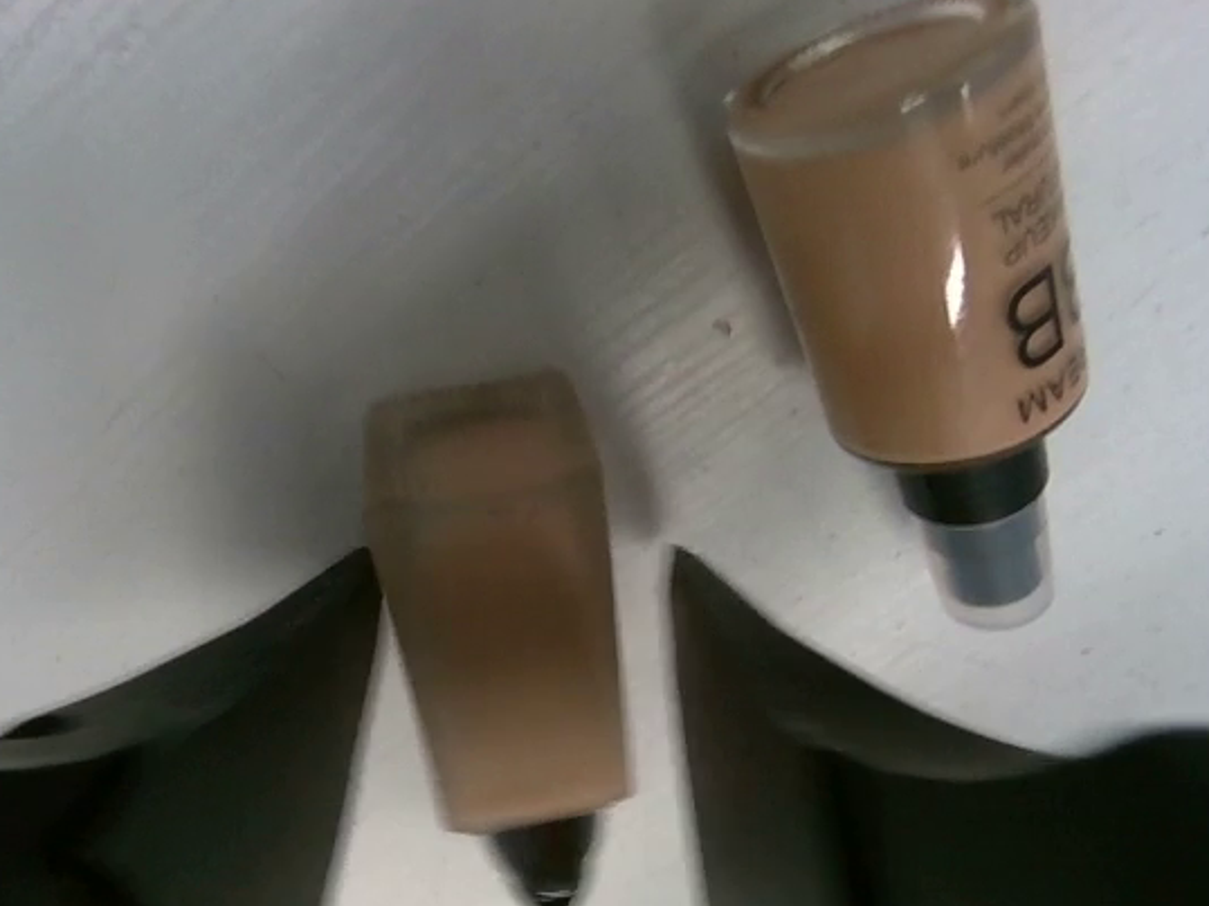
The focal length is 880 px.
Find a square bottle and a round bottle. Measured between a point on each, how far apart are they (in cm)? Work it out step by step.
Square bottle: at (491, 614), depth ≈ 12.2 cm
Round bottle: at (908, 234), depth ≈ 10.1 cm
Offset across the image ≈ 6.8 cm
Depth offset = 12.2 - 10.1 = 2.1 cm
Distance = sqrt(offset across the image^2 + depth offset^2) = sqrt(6.8^2 + 2.1^2) = 7.1 cm
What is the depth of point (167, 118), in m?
0.112
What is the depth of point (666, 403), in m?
0.144
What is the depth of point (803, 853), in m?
0.070
